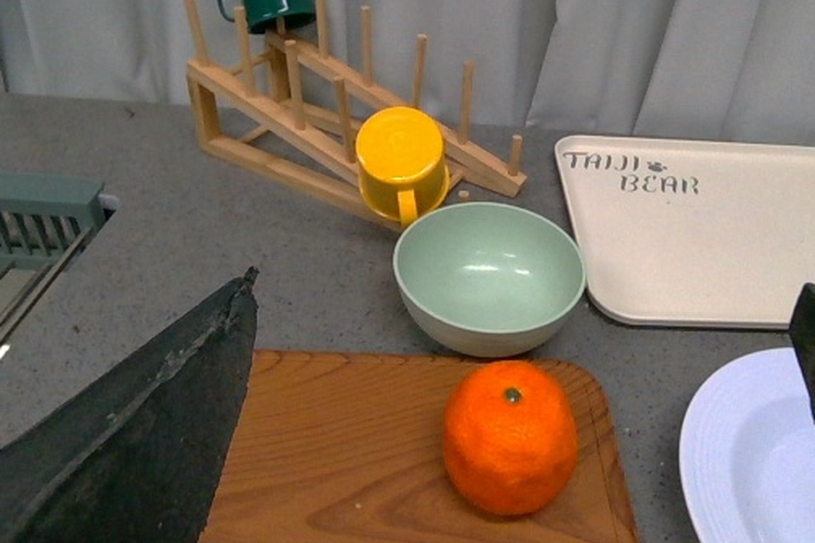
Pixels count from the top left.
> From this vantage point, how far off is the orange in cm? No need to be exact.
32
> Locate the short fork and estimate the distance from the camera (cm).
can't see any short fork
